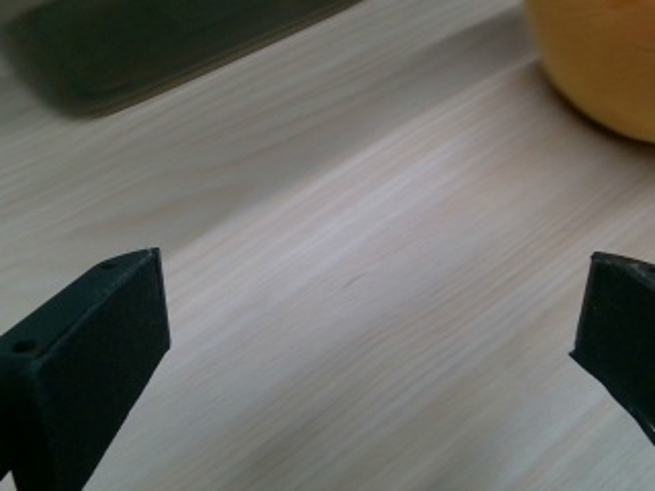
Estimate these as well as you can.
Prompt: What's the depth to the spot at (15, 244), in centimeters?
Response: 16.7 cm

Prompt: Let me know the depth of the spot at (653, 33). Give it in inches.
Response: 6.0 in

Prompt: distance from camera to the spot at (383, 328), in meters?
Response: 0.143 m

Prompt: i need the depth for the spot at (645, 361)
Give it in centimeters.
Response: 7.5 cm

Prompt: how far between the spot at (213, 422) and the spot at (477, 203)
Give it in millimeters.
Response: 120 mm

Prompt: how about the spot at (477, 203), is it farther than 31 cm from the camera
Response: no

